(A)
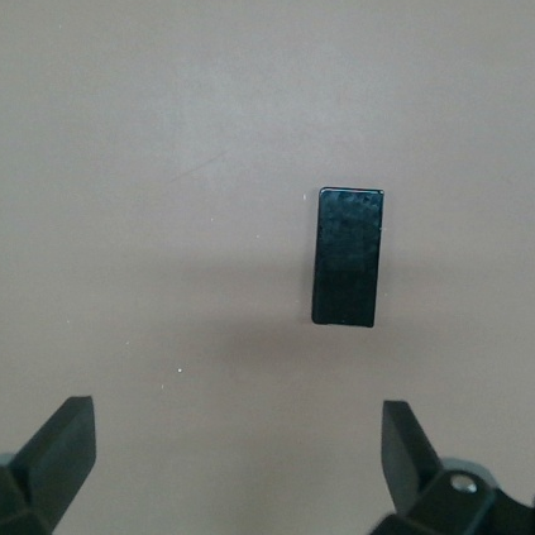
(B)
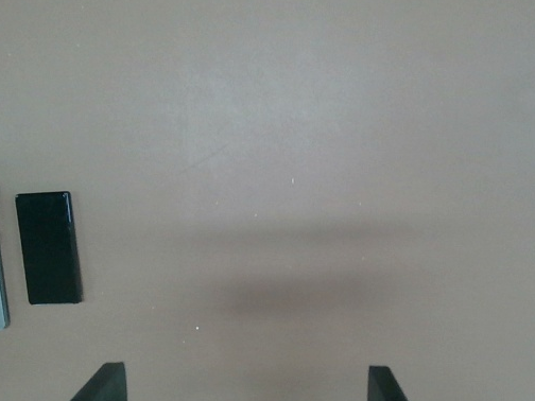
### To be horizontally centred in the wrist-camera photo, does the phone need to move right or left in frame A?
Left

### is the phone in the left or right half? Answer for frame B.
Left

